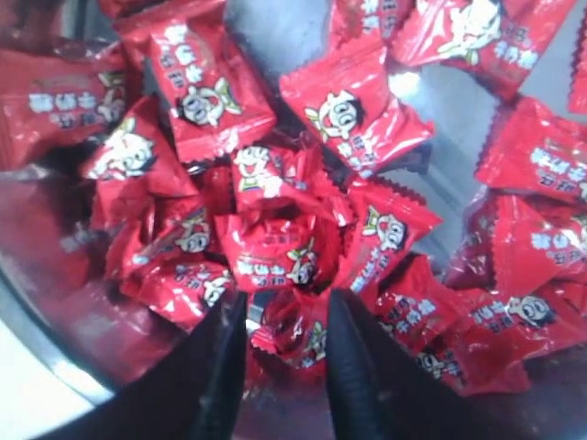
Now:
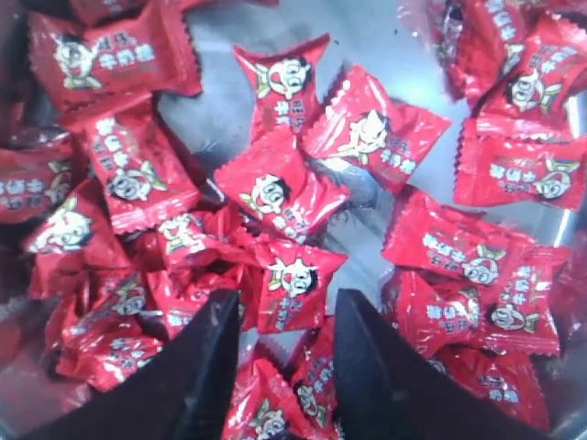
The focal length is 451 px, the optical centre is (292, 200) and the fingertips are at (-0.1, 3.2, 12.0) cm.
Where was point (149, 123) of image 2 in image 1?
[223, 31]
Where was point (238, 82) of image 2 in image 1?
out of view
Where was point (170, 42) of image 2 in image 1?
out of view
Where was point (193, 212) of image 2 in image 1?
[272, 148]
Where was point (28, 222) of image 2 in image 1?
[84, 144]
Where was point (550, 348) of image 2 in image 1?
out of view
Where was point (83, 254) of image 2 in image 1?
[147, 180]
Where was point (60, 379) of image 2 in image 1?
[123, 301]
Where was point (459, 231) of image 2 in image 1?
[579, 143]
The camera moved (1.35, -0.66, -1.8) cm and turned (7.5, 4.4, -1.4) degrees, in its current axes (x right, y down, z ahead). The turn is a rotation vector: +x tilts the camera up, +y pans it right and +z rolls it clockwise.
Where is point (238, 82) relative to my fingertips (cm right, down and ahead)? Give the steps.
Same point in image 1: out of view, so can't triangulate
Estimated depth ≈ 14.2 cm
Right of the camera = (x - centre x) * depth / focal length = (238 - 292) * 14.2 / 451 = -1.7 cm
Down from the camera = (y - centre y) * depth / focal length = (82 - 200) * 14.2 / 451 = -3.7 cm
Offset = (right, down, depth) - fingertips = (-1.7, -3.7, 14.2) - (-0.1, 3.2, 12.0) = (-1.6, -6.9, 2.2) cm
Between the fingers? no
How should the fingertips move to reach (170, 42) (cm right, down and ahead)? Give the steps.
Same point in image 1: out of view, so can't triangulate
Estimated depth ≈ 12.7 cm
Right of the camera = (x - centre x) * depth / focal length = (170 - 292) * 12.7 / 451 = -3.4 cm
Down from the camera = (y - centre y) * depth / focal length = (42 - 200) * 12.7 / 451 = -4.4 cm
Offset = (right, down, depth) - fingertips = (-3.4, -4.4, 12.7) - (-0.1, 3.2, 12.0) = (-3.3, -7.6, 0.7) cm
Between the fingers? no
